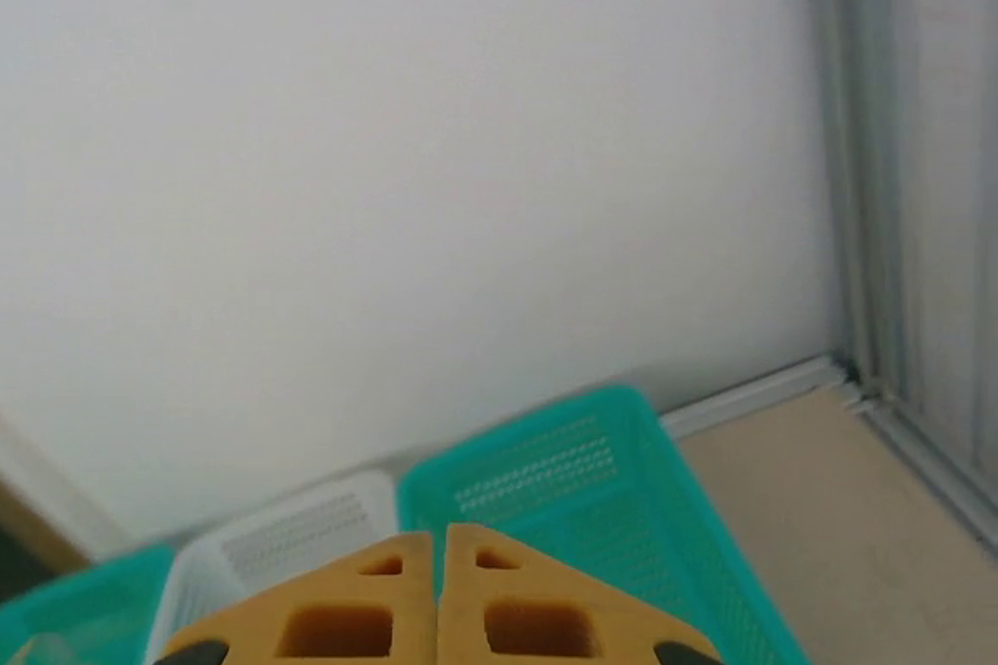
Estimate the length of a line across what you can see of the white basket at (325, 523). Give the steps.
Real span ≈ 26.7 cm
Edge pixels: (159, 611), (391, 483)
Apparent span = √((391 − 159)² + (611 − 483)²) = 265 px
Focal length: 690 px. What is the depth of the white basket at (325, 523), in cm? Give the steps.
Distance = focal length × real span / apparent span = 690 × 26.7 / 265 = 69.5 cm
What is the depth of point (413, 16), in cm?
57.6
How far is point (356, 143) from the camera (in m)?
0.629
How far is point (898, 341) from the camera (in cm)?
67.3
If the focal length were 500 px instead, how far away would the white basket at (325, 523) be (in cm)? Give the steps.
Distance = focal length × real span / apparent span = 500 × 26.7 / 265 = 50.4 cm
